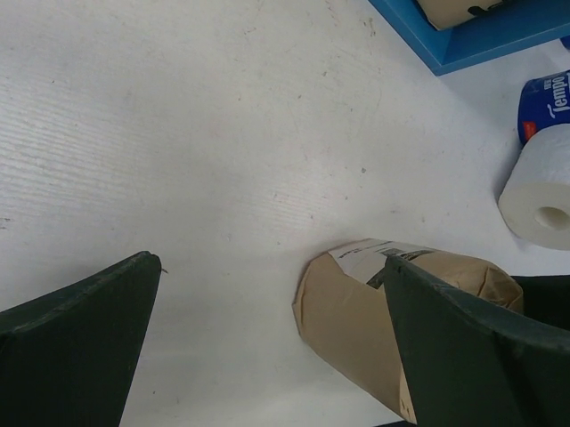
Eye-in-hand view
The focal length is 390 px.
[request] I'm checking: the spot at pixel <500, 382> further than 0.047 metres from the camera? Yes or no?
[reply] Yes
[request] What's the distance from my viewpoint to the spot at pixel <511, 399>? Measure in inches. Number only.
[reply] 2.6
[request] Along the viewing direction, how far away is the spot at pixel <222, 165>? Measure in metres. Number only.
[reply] 0.257
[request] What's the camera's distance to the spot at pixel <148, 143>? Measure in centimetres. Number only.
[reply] 22.9
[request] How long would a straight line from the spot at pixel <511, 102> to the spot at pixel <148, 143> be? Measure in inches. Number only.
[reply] 18.0
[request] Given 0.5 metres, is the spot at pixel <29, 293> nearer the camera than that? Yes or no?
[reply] Yes
